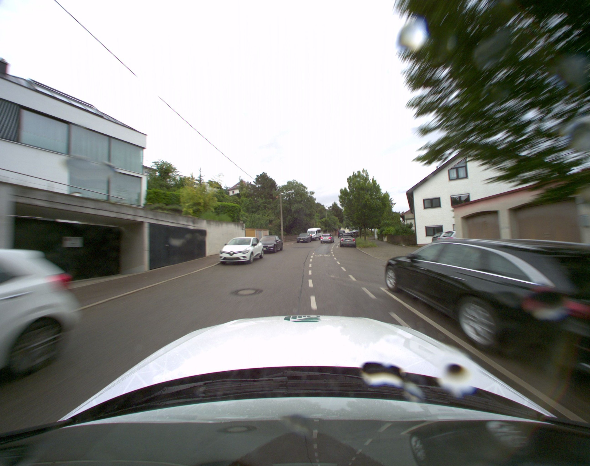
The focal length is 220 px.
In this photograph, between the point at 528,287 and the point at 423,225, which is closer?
the point at 528,287

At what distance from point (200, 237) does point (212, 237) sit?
5.68 feet

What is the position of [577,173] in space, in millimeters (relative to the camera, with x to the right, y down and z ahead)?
(5864, -1211, 4651)

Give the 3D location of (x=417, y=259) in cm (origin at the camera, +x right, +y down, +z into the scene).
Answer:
(258, 59, 481)

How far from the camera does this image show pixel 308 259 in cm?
1385

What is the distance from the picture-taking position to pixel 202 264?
39.0ft

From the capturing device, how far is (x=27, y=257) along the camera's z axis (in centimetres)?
266

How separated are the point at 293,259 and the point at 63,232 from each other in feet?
34.6

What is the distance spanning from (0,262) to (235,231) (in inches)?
751

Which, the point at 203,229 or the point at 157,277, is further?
the point at 203,229

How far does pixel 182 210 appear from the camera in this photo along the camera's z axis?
2121 centimetres

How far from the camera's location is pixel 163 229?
1149 centimetres

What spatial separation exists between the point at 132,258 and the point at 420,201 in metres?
23.3

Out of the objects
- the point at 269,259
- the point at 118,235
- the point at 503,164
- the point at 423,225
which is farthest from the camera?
the point at 423,225

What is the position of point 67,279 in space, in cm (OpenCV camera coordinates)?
(-306, 62, 291)

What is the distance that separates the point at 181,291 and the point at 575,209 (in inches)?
504

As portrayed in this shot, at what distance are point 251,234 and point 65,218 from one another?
73.0 ft

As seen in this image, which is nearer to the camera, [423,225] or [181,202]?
[181,202]

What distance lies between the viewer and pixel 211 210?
65.0ft

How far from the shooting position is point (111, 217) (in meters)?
8.52

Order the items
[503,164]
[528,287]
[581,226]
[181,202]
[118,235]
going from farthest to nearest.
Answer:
1. [181,202]
2. [118,235]
3. [581,226]
4. [503,164]
5. [528,287]

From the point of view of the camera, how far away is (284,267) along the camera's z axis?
1083cm

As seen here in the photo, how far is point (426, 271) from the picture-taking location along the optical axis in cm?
432
